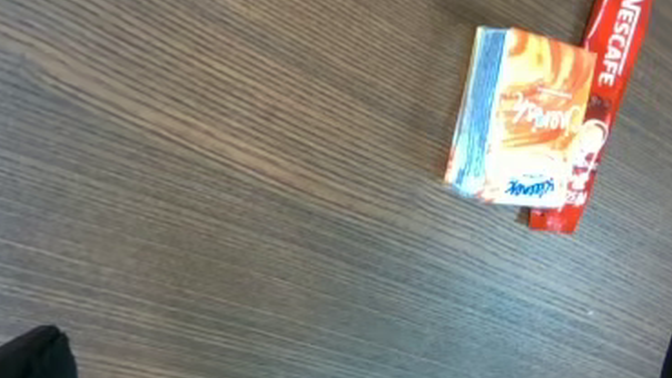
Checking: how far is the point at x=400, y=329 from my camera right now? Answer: 0.285 m or so.
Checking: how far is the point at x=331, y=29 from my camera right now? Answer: 0.240 m or so.
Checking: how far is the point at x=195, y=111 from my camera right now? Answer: 0.231 m or so.
